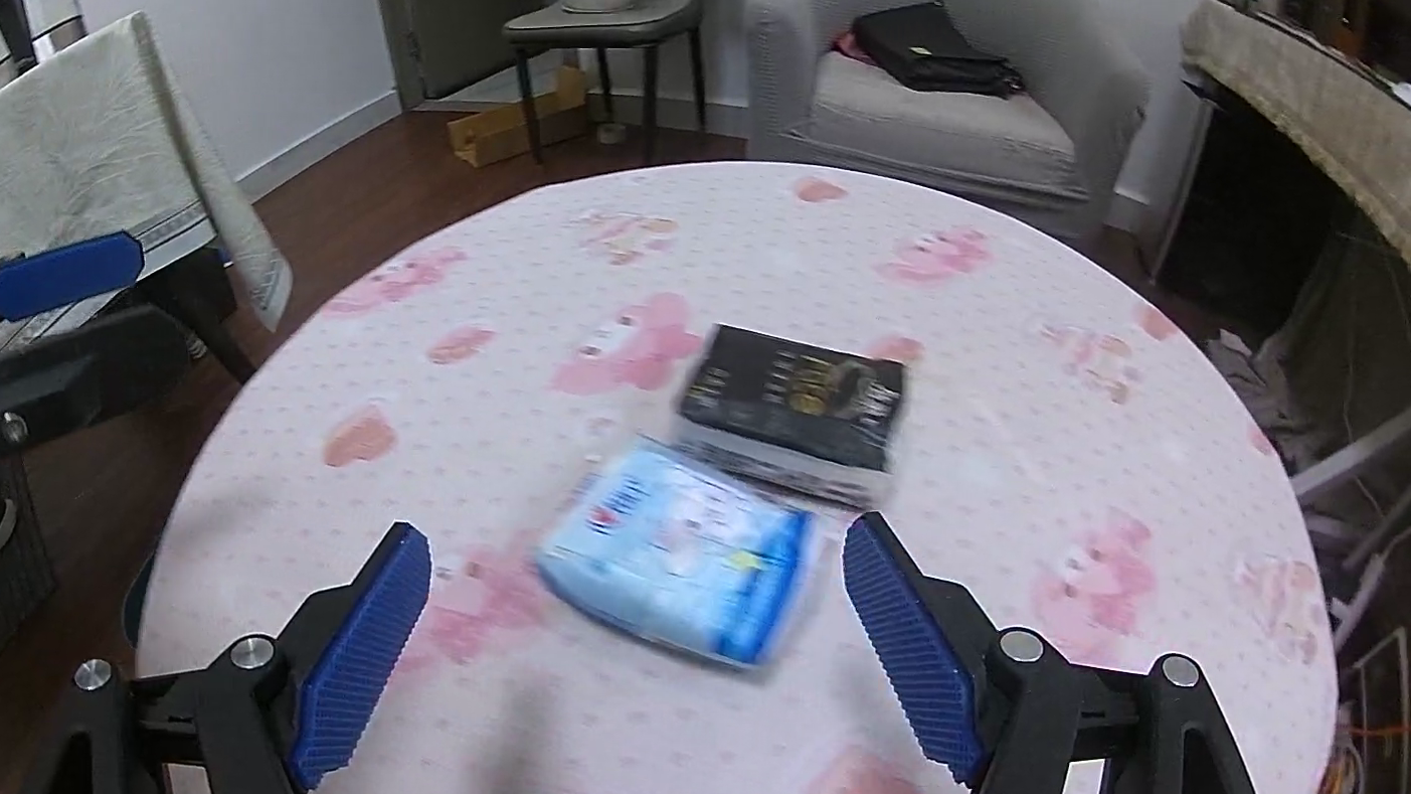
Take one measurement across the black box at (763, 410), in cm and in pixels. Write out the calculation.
Actual size ≈ 7.0 cm
Edges: (680, 393), (892, 438)
Size in the image = √((892 - 680)² + (438 - 393)²) = 217 px
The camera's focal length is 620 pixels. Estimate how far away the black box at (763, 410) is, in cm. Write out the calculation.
Depth = focal length · actual size / size in the image = 620 · 7.0 / 217 = 20.0 cm
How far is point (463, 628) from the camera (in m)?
0.17
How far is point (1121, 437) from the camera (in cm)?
19.3
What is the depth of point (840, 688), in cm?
14.4
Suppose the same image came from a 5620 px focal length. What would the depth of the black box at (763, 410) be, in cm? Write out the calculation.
Depth = focal length · actual size / size in the image = 5620 · 7.0 / 217 = 181.3 cm
